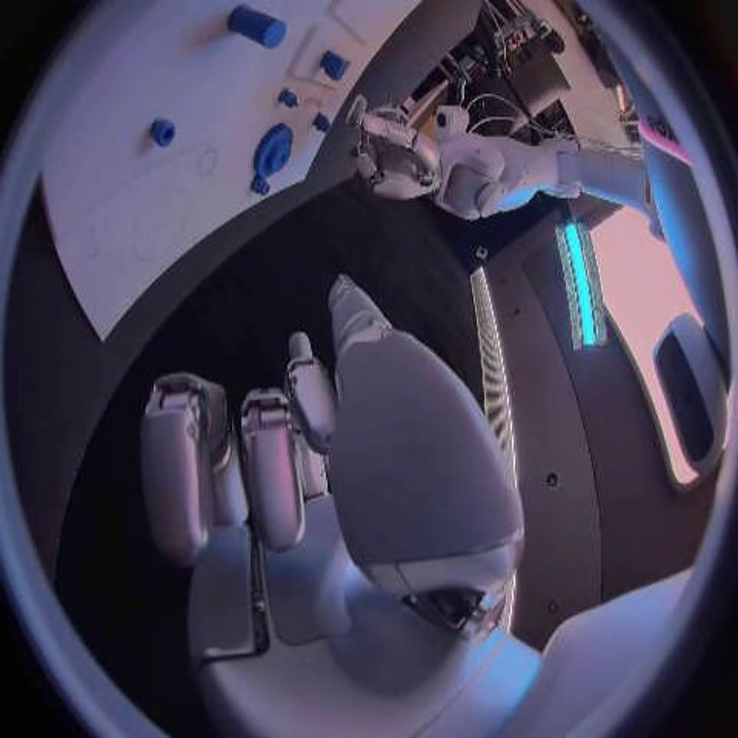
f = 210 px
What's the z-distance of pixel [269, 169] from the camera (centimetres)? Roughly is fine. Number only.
20
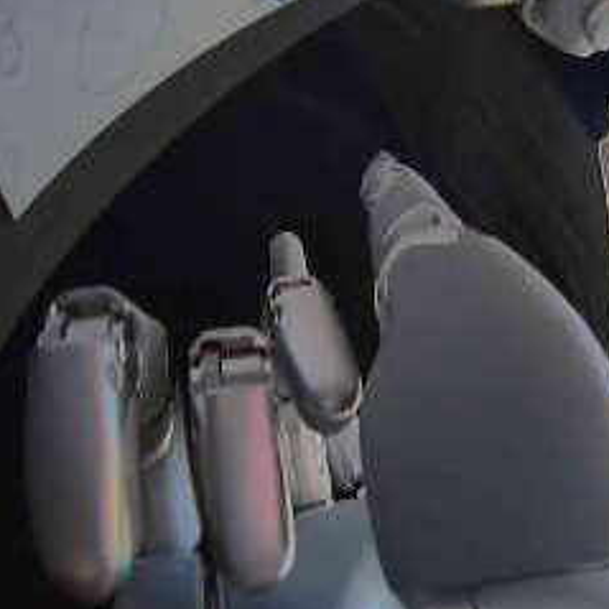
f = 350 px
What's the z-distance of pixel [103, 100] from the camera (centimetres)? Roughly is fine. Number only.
18
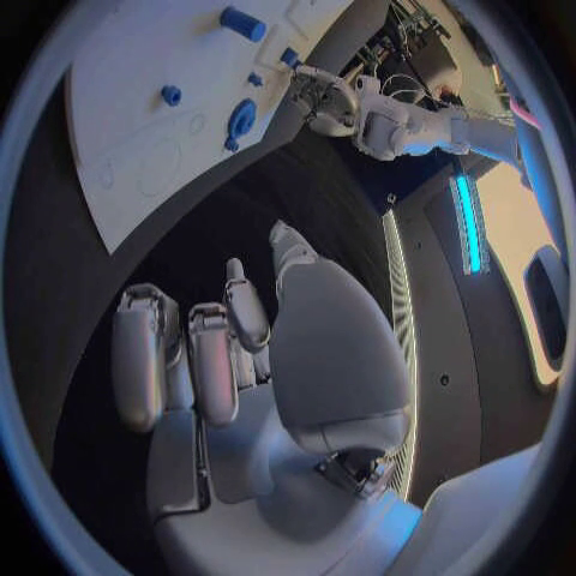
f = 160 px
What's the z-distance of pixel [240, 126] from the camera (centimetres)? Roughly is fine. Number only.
21
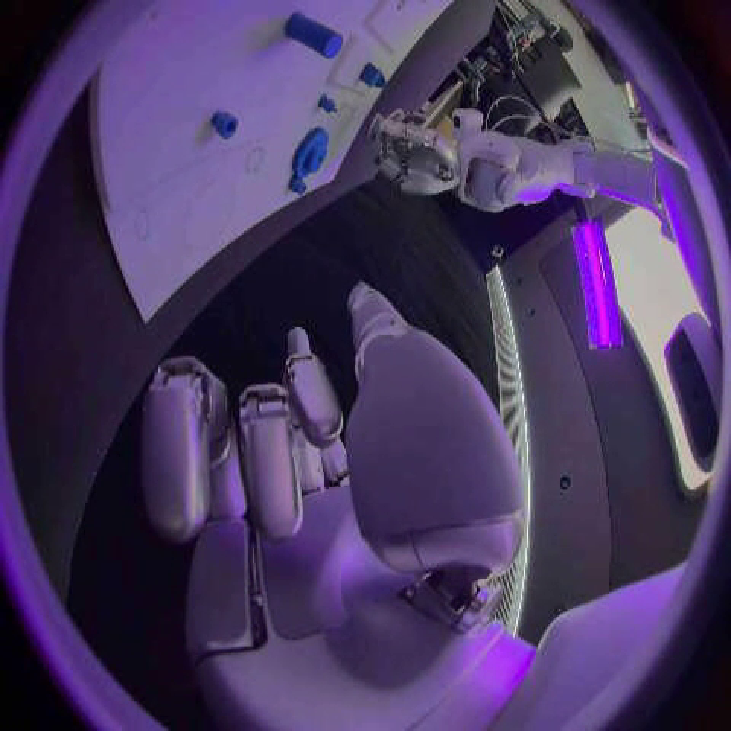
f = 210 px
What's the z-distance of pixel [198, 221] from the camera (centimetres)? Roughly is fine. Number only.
13
